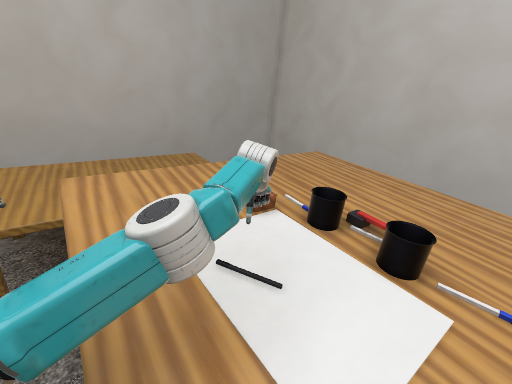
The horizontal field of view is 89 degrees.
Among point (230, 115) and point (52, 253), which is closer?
point (52, 253)

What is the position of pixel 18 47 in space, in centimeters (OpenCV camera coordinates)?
(-150.4, -91.5, 164.9)

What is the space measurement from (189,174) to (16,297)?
0.88 m

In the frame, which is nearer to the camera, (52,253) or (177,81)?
(52,253)

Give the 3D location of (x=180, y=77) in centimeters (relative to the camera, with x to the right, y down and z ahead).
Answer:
(-66.4, -100.8, 229.2)

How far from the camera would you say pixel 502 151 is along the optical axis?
150.4 cm

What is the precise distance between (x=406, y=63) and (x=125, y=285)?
220.5cm

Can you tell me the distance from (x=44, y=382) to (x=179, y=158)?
1539 millimetres

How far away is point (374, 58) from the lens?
6.556 ft

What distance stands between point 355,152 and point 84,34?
2.23 meters

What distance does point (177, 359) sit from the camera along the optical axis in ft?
1.26

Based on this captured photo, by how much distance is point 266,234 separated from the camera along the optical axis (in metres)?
0.72

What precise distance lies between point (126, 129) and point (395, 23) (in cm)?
220.8

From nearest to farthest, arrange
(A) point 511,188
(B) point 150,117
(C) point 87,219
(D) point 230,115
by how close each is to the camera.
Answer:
1. (C) point 87,219
2. (A) point 511,188
3. (B) point 150,117
4. (D) point 230,115

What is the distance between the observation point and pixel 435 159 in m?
1.78

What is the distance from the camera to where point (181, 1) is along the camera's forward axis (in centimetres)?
208.3

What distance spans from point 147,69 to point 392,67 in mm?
1895

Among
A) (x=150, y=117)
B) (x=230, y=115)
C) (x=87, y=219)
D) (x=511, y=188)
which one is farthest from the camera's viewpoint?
(x=230, y=115)

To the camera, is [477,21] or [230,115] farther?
[230,115]

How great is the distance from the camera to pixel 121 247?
256 millimetres

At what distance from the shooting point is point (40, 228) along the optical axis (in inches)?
44.66

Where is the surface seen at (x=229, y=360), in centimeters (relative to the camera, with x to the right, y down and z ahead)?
(-4.0, 25.3, 39.2)

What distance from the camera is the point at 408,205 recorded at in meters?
1.02
